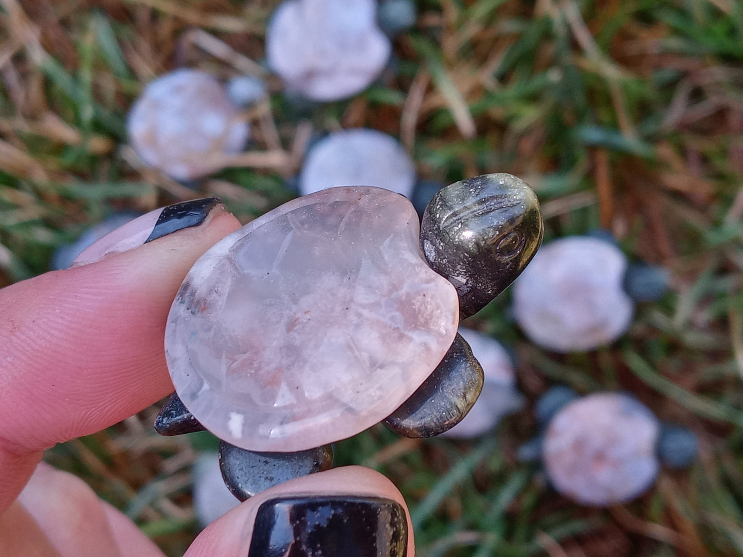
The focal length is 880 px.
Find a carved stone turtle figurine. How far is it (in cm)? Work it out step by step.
Location: (340, 322)
Opposite edges: (158, 429), (536, 203)
Apparent span = √((536 - 158)² + (429 - 203)²) = 440 px
Physical span ≈ 4.1 cm
Distance from the camera = focal length × physical span / apparent span = 880 × 4.1 / 440 = 8.2 cm
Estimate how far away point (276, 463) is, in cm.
8.5
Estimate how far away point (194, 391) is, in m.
0.08
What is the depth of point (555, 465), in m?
0.12
